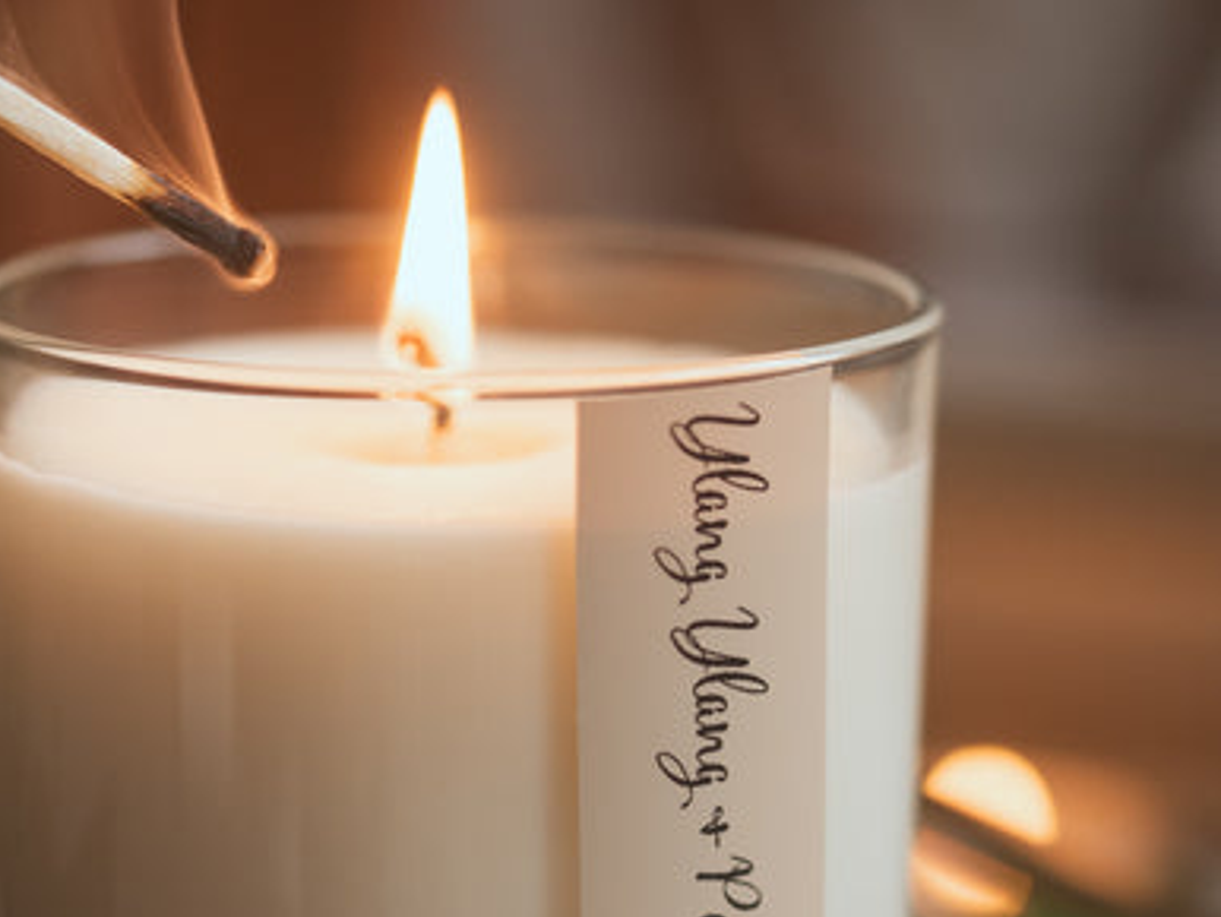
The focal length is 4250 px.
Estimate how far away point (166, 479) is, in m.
0.34
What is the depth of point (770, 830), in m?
0.34
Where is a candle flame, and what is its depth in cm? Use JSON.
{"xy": [434, 254], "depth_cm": 35.5}
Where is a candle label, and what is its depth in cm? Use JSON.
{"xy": [703, 814], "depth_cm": 33.3}
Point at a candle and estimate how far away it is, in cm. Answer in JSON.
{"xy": [393, 763], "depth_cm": 33.0}
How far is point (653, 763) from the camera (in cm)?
33.0
